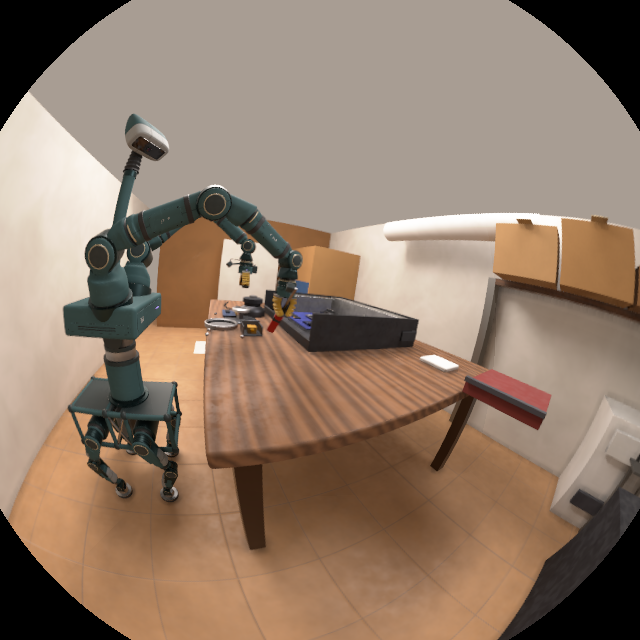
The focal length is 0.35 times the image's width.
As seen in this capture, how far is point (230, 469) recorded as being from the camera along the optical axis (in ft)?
3.171

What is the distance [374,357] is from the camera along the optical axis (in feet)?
3.318

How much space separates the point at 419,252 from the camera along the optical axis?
7.293ft

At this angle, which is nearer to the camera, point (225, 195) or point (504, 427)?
point (225, 195)

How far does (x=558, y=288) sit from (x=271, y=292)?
88.48 inches

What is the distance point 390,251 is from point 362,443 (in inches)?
87.09

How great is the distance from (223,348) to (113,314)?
46.0cm

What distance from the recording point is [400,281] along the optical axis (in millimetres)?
2488

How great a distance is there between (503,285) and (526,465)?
145.2 cm

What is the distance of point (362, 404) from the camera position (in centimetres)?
59.1

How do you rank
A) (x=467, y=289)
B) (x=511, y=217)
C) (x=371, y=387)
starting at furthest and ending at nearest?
1. (x=467, y=289)
2. (x=511, y=217)
3. (x=371, y=387)

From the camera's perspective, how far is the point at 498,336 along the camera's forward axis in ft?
4.702

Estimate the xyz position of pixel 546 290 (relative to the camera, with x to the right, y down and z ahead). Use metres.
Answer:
(1.578, -0.206, 0.976)

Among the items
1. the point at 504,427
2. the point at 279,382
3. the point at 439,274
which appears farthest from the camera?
the point at 439,274

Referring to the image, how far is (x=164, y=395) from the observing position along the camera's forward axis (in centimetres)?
75.6

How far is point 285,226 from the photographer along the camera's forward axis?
3585 millimetres

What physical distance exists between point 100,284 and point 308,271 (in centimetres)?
268.8

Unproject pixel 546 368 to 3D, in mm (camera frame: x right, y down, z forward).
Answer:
(1679, 359, 1020)

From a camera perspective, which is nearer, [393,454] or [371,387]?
[371,387]

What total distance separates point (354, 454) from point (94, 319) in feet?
4.901

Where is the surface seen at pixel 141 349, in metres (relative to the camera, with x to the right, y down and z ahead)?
(-2.163, 0.358, 2.095)

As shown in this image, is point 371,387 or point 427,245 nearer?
point 371,387

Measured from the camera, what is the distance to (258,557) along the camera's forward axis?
501 millimetres
